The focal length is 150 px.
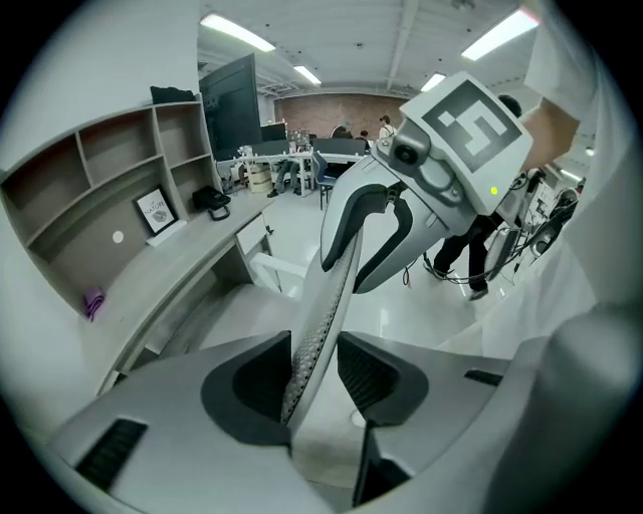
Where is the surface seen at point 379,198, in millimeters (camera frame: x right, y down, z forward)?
(56, -56, 133)

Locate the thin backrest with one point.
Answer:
(322, 311)

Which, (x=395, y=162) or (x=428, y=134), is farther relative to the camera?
(x=395, y=162)

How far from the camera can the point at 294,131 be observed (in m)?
2.176

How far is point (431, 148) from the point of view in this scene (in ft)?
0.254

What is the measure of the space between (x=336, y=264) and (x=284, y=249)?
4.979 feet

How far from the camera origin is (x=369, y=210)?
6.07 inches

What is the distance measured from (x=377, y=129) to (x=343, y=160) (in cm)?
348.2

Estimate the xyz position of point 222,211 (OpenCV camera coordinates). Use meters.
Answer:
(-0.473, -0.223, 0.648)

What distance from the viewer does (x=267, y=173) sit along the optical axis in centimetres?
303.5

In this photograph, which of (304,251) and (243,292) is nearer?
(243,292)

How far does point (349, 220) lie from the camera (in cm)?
13.2

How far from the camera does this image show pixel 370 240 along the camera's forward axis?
68.48 inches

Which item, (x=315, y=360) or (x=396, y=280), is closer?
(x=315, y=360)

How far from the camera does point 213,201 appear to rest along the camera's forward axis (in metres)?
0.671

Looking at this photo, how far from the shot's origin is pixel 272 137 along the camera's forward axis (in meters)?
2.225

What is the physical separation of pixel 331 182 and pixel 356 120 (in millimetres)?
3961
